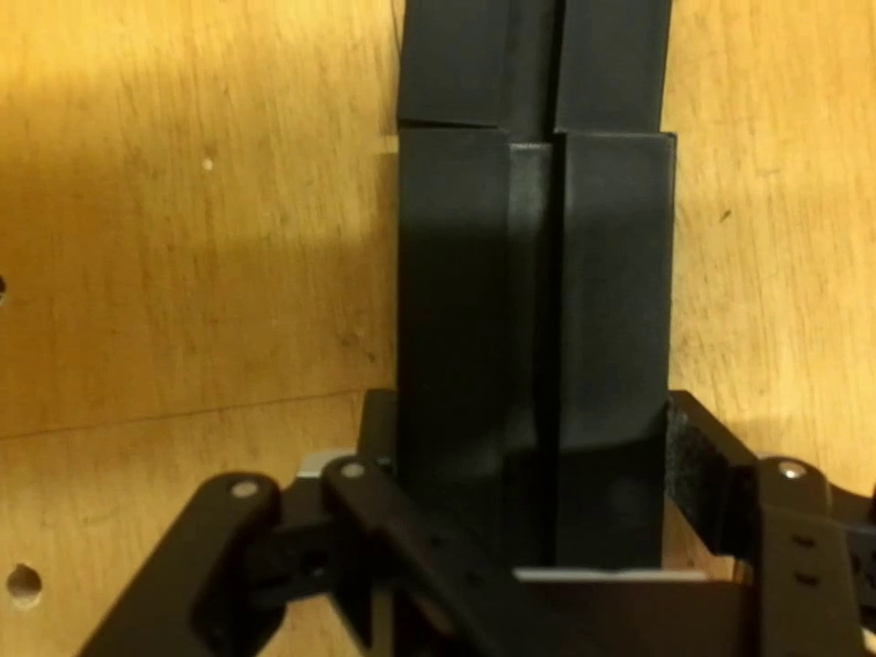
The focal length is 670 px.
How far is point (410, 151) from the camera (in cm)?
15.2
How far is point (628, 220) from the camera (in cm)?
15.2
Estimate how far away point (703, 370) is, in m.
0.175
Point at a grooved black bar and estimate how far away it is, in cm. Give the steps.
Location: (614, 46)
Edges: (560, 63), (664, 68)
Apparent size = sqrt((664 - 560)**2 + (68 - 63)**2) = 104 px
Real size ~ 2.5 cm
Depth = focal length * real size / apparent size = 670 * 2.5 / 104 = 16.1 cm
